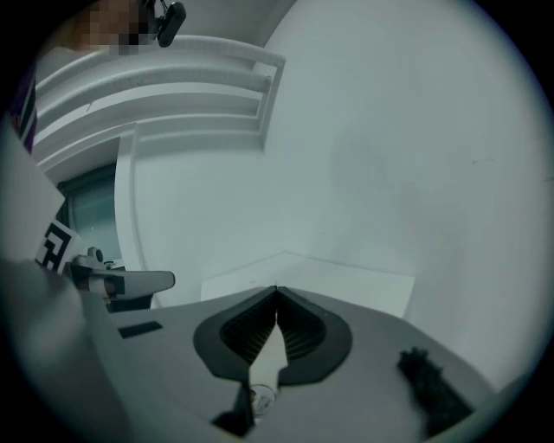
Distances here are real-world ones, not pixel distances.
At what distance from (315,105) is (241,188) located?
2.161 ft

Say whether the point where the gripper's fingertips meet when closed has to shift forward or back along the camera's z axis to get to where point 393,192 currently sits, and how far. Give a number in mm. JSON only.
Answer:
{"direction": "forward", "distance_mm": 232}

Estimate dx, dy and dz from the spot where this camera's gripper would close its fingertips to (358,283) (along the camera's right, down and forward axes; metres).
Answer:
(0.296, 0.172, 0.289)

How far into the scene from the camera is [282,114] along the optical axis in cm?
69.2

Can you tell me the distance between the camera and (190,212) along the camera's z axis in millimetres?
699

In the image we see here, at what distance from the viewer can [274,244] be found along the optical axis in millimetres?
982

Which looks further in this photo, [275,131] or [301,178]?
[275,131]

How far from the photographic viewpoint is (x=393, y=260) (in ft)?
1.20

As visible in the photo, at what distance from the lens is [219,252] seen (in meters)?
0.77

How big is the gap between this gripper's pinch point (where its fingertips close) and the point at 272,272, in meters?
0.60

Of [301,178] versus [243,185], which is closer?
[301,178]

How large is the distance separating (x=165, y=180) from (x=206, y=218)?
0.35m

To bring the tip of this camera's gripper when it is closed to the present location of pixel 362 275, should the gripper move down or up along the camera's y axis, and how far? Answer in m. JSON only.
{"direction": "down", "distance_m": 0.161}

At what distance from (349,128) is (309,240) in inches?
22.80

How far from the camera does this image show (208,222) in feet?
2.47

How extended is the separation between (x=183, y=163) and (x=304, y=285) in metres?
0.96

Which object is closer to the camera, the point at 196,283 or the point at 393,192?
the point at 393,192

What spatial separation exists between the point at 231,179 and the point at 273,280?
0.69m

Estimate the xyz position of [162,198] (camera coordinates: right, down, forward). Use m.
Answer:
(-0.676, -0.128, 0.615)

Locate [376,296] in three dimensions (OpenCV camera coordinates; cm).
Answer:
(29.8, 22.9, 30.4)

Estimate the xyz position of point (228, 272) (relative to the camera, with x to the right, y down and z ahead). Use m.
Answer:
(-0.321, 0.336, 0.786)

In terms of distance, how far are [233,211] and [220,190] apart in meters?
0.16

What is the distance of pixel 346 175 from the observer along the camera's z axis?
472mm

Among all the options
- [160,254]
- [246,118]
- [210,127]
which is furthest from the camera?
[246,118]

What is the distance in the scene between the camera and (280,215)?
940mm

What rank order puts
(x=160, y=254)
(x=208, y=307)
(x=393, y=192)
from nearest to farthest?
(x=208, y=307), (x=393, y=192), (x=160, y=254)

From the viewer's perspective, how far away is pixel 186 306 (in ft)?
0.20
